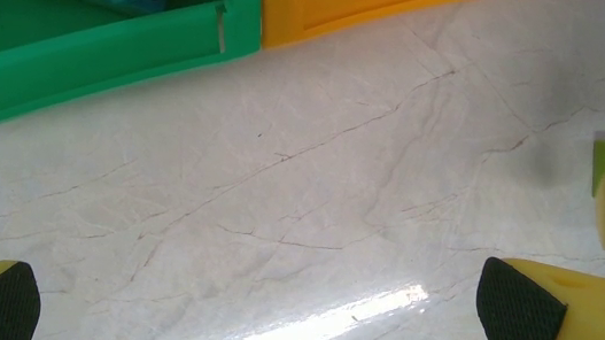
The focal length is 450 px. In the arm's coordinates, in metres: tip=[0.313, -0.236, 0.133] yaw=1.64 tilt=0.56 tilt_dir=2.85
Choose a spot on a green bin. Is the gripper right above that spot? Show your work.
Green bin: at (88, 55)
Where the gripper would land: (201, 208)
Gap right in the picture ~ -0.043 m
Gap up in the picture ~ 0.060 m
Picture right, in the arm's axes = (cos(yaw), sin(yaw)) = (cos(1.64), sin(1.64)) = (-0.069, 0.998)
Picture up, in the arm's axes = (-sin(yaw), cos(yaw)) = (-0.998, -0.069)
Move = gap right * picture right + gap up * picture up = -0.043 * (-0.069, 0.998) + 0.060 * (-0.998, -0.069) = (-0.057, -0.047) m
Goal = tip + move = (0.313, -0.236) + (-0.057, -0.047) = (0.256, -0.283) m
Length of the move = sqrt((-0.057)**2 + (-0.047)**2) = 0.074 m
Lined up (within 0.02 m)? 0.074 >= 0.02, so no
